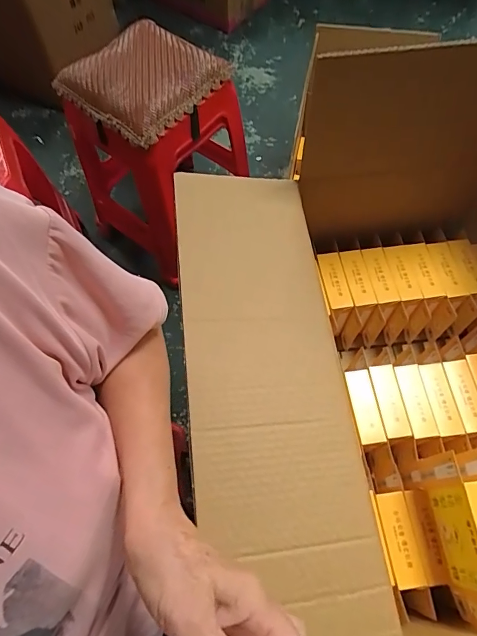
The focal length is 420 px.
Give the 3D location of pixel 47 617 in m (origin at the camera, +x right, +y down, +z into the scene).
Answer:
(-0.114, 0.179, 0.252)

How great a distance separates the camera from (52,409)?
248 mm

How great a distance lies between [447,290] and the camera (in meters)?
0.671

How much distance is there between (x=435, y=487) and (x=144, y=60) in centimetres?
108.2

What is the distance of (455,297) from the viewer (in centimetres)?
66.1

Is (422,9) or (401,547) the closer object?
(401,547)

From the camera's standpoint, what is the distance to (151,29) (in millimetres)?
1088

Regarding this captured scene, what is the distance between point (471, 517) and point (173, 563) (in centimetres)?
35.0

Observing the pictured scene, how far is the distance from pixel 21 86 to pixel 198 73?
46.75 inches

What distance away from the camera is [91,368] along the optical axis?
29.2 cm

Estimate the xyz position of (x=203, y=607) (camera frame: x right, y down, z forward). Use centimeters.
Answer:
(-1.9, 15.6, 22.8)

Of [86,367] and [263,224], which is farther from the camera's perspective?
[263,224]

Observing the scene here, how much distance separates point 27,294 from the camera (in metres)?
0.226

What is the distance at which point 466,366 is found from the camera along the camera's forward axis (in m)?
0.623

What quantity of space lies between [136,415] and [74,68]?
1.019 metres

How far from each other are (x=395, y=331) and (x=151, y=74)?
79.8cm

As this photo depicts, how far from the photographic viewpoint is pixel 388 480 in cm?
57.6

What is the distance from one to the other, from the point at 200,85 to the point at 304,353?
775mm

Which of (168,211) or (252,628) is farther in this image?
(168,211)

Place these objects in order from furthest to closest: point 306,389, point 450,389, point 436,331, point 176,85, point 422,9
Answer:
point 422,9
point 176,85
point 436,331
point 450,389
point 306,389

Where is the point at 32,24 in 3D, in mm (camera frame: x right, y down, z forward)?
(-775, -1102, 1584)

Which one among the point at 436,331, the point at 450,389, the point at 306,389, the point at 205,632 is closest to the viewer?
the point at 205,632

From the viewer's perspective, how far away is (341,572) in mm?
378
